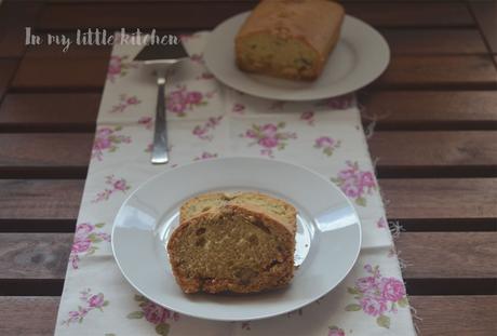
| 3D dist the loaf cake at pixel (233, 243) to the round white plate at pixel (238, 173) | 11.9 cm |
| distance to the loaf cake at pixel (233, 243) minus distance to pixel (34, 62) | -30.3 cm |
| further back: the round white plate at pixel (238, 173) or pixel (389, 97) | pixel (389, 97) |
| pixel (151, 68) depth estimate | 105.4 cm |
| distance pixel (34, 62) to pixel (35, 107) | 8.7 cm |
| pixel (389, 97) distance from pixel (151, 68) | 25.3 cm |
